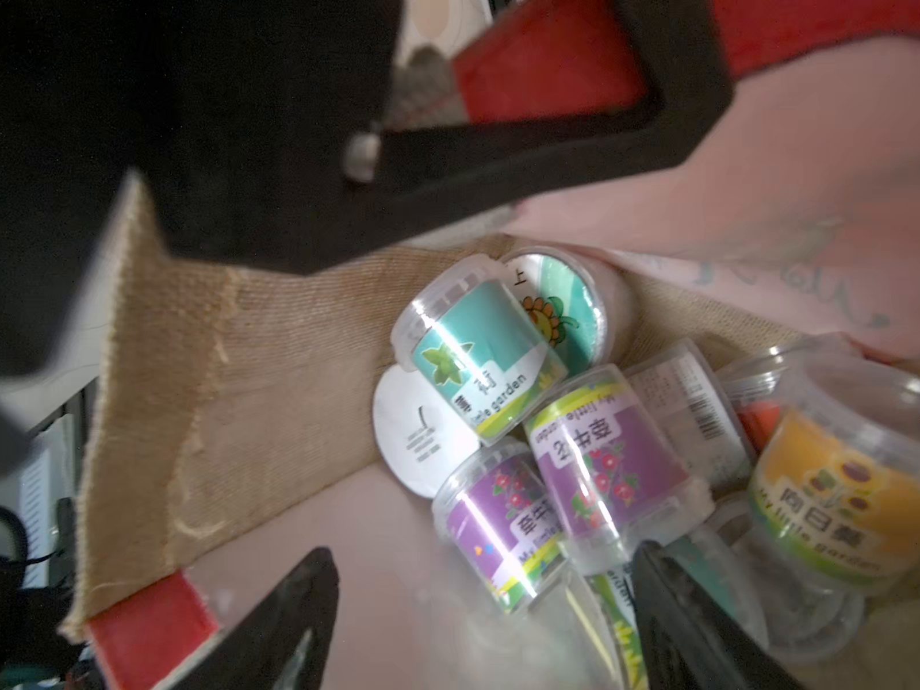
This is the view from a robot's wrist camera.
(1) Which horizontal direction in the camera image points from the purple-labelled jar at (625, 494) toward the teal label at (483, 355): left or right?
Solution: Left.
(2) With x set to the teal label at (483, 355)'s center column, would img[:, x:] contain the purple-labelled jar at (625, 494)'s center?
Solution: Yes.
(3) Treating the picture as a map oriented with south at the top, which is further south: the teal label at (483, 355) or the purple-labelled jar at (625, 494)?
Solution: The teal label.
